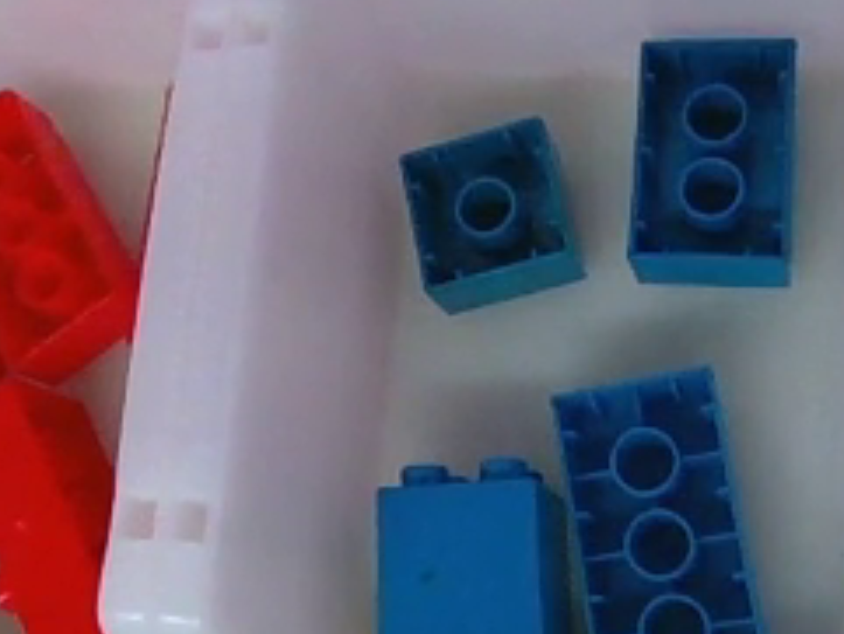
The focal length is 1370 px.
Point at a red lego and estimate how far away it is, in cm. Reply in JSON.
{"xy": [22, 225], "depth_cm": 32.1}
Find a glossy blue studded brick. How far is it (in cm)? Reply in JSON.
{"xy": [474, 611], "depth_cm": 25.4}
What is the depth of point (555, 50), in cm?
29.5
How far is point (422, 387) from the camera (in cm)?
30.1
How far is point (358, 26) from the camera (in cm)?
27.6
